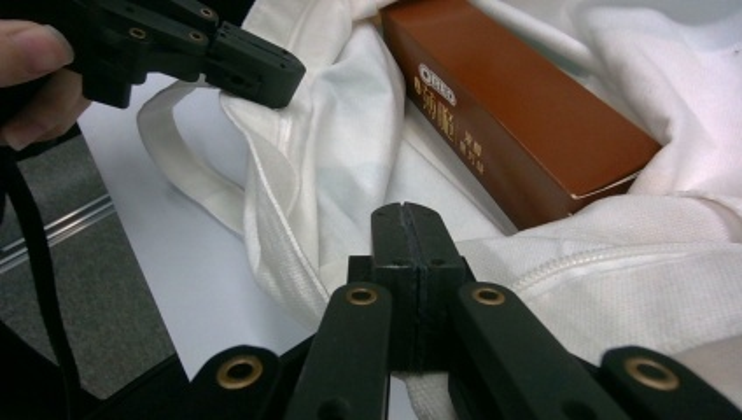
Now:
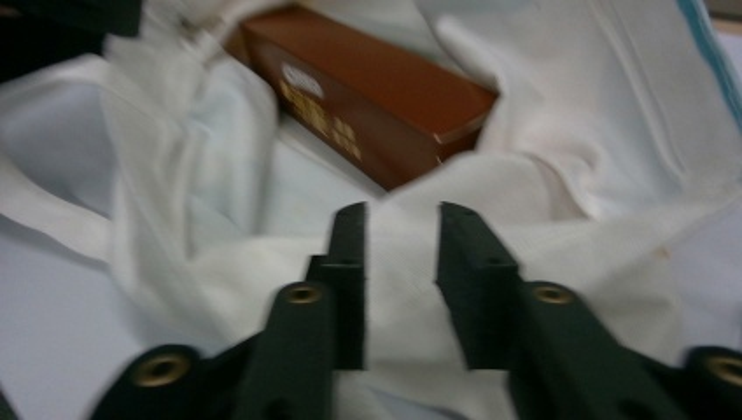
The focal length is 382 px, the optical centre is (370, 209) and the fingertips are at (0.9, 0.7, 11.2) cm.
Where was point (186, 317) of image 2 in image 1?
[299, 310]
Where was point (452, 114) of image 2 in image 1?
[595, 174]
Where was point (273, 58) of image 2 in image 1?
[410, 49]
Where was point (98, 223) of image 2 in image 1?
[241, 201]
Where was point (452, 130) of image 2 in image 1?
[591, 192]
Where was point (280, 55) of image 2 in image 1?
[418, 52]
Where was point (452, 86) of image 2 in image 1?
[603, 127]
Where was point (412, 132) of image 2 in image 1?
[548, 175]
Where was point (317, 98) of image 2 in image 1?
[448, 103]
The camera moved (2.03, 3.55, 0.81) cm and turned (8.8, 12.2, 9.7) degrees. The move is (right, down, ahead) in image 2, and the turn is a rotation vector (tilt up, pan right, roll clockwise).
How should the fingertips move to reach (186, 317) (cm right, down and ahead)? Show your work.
Match in image 1: (299, 310)
Lens distortion: small
With the camera's turn undone = (299, 310) rotated by (-8.8, -12.2, -9.7) degrees = (229, 404)
Disparity in y = 404 - 317 = 87 px
Pixels from centre = 404 - 209 = 195 px
Depth = (focal length · move down - pixels from centre · move ahead) / disparity = (382 · 3.55 - 195 · 0.81) / 87 = (1356.1 - 157.95) / 87 = 1198.15 / 87 = 13.8 cm
Right of the camera = (x - centre x) · depth / focal length = (186 - 370) · 13.8 / 382 = -6.6 cm
Down from the camera = (y - centre y) · depth / focal length = (317 - 209) · 13.8 / 382 = 3.9 cm
Offset = (right, down, depth) - fingertips = (-6.6, 3.9, 13.8) - (0.9, 0.7, 11.2) = (-7.5, 3.2, 2.6) cm
Is that point where the fingertips would close? no
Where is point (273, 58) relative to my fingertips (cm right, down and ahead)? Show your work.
Match in image 1: (410, 49)
Lens distortion: small
With the camera's turn undone = (410, 49) rotated by (-8.8, -12.2, -9.7) degrees = (307, 116)
Disparity in y = 116 - 58 = 58 px
Pixels from centre = 116 - 209 = -93 px
Depth = (focal length · move down - pixels from centre · move ahead) / disparity = (382 · 3.55 - (-93) · 0.81) / 58 = (1356.1 - (-75.33)) / 58 = 1431.43 / 58 = 24.7 cm
Right of the camera = (x - centre x) · depth / focal length = (273 - 370) · 24.7 / 382 = -6.3 cm
Down from the camera = (y - centre y) · depth / focal length = (58 - 209) · 24.7 / 382 = -9.8 cm
Offset = (right, down, depth) - fingertips = (-6.3, -9.8, 24.7) - (0.9, 0.7, 11.2) = (-7.2, -10.5, 13.5) cm
Is that point where the fingertips would close? no
